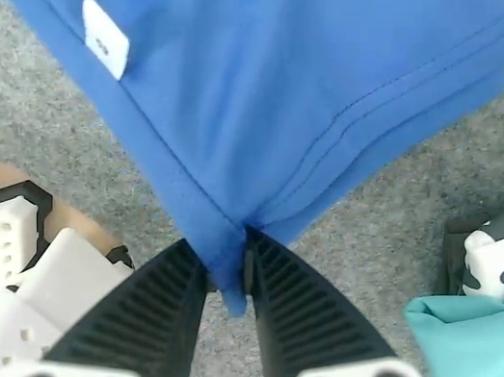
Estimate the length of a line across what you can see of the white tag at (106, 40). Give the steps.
Actual size ≈ 2.2 cm
Opposite edges: (81, 12), (126, 64)
Size in the image = √((126 − 81)² + (64 − 12)²) = 69 px
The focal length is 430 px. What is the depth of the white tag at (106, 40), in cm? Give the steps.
Depth = focal length × actual size ÷ size in the image = 430 × 2.2 ÷ 69 = 13.7 cm
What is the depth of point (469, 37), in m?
0.16
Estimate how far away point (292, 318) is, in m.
0.10
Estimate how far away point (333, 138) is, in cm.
16.5
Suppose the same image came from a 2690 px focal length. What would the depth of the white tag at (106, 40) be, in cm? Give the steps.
Depth = focal length × actual size ÷ size in the image = 2690 × 2.2 ÷ 69 = 85.8 cm
